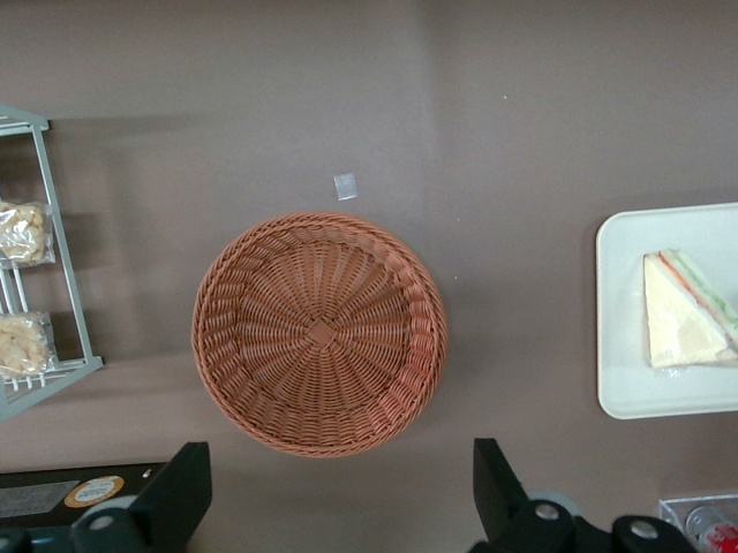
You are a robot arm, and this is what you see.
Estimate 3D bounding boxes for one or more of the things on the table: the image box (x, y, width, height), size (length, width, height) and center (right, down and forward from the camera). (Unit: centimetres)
- brown wicker basket: [193, 212, 254, 245], [28.3, 28.2, 6.0], [-5.6, 6.9, 54.3] cm

